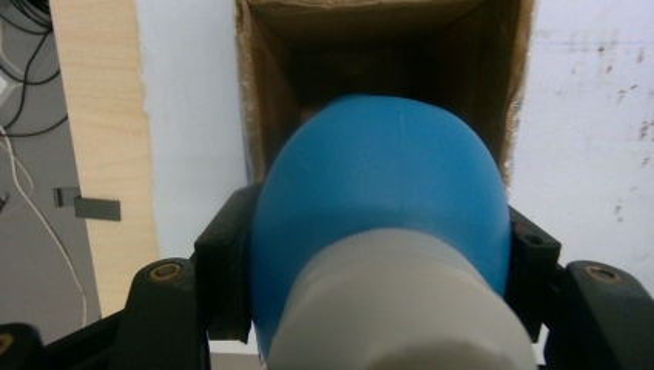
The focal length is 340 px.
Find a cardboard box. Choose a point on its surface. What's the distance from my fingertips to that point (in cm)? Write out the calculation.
Where the fingertips would meet: at (355, 207), depth ≈ 11.4 cm
Cardboard box: at (434, 51), depth ≈ 20.9 cm
Ahead = object depth − fingertip depth = 20.9 − 11.4 = 9.5 cm
Right of the fingertips ≈ 5.7 cm
Down from the fingertips ≈ -9.2 cm
Distance = √(ahead² + right² + down²) = √(9.5² + 5.7² + (-9.2)²) = 14.4 cm
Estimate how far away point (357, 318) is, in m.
0.05
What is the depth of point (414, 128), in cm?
7.7
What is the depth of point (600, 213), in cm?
29.4
